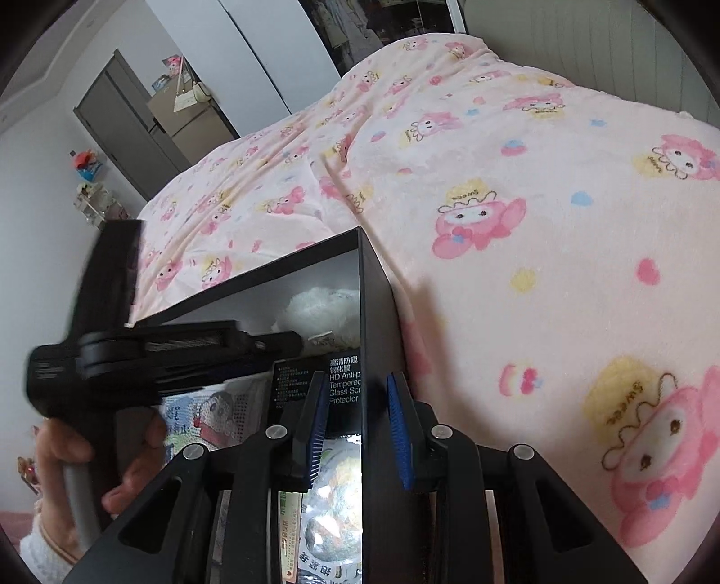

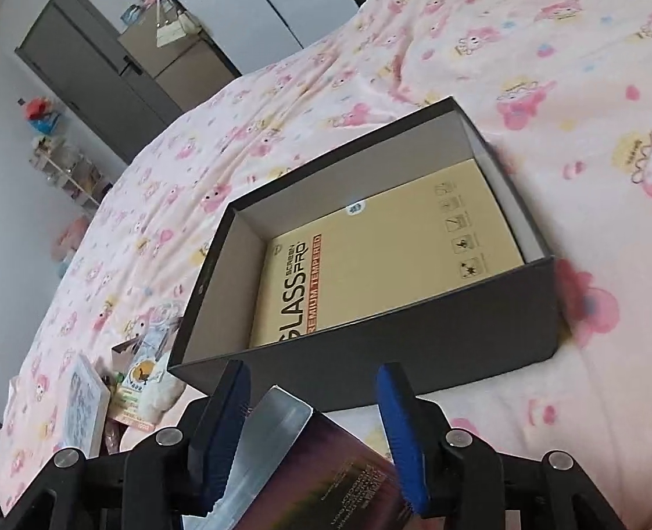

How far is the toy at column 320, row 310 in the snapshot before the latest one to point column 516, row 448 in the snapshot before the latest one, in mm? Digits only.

157

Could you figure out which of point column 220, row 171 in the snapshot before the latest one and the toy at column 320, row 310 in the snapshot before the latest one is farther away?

point column 220, row 171 in the snapshot before the latest one

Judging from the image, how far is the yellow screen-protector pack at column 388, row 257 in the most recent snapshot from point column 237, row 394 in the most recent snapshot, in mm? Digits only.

243

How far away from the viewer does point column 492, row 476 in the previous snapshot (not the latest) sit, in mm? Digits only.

61

